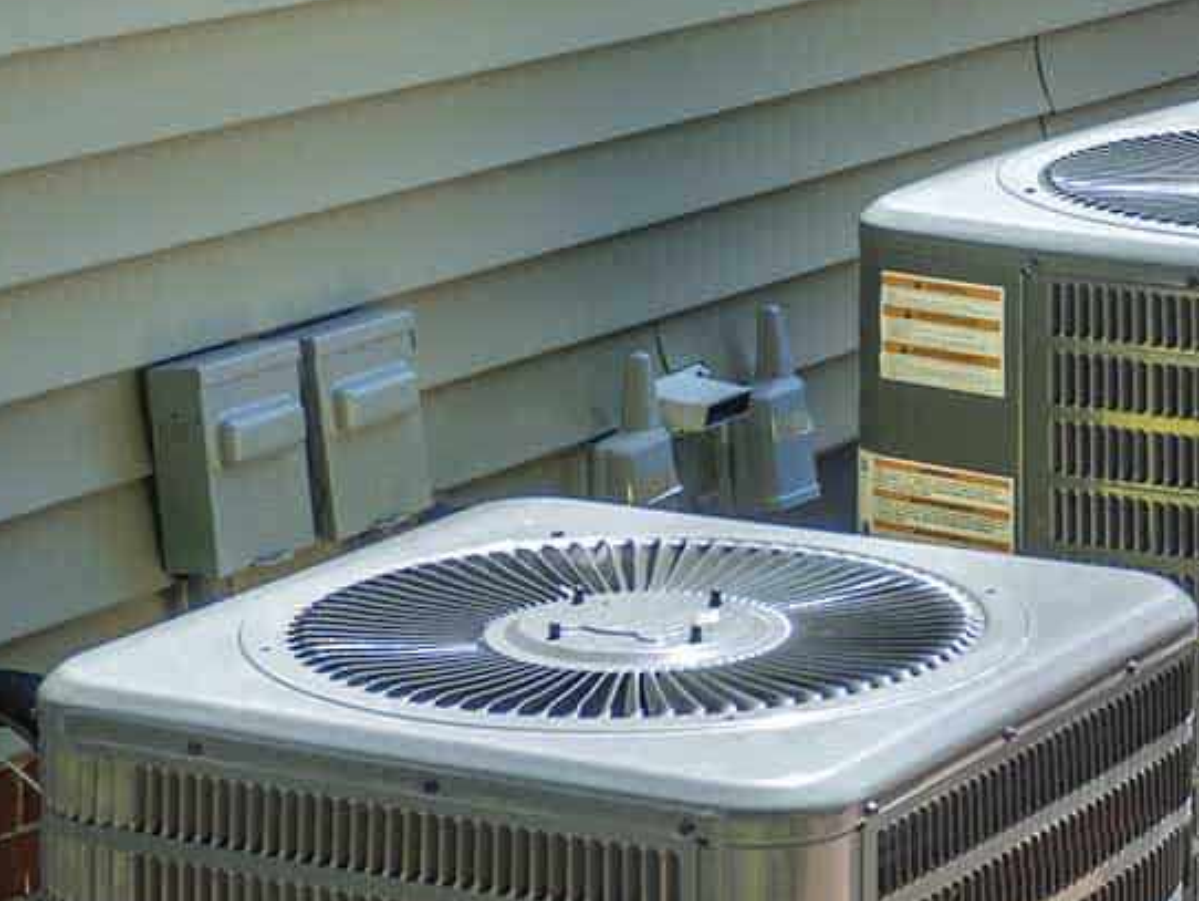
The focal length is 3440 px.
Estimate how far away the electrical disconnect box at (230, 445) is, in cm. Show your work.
Edges: (218, 347), (240, 576)
Physical size ~ 25.4 cm
Apparent size = sqrt((240 - 218)**2 + (576 - 347)**2) = 230 px
Depth = focal length * physical size / apparent size = 3440 * 25.4 / 230 = 379.9 cm
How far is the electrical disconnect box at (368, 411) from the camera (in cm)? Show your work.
Edges: (356, 313), (375, 533)
Physical size ~ 25.8 cm
Apparent size = sqrt((375 - 356)**2 + (533 - 313)**2) = 221 px
Depth = focal length * physical size / apparent size = 3440 * 25.8 / 221 = 401.6 cm
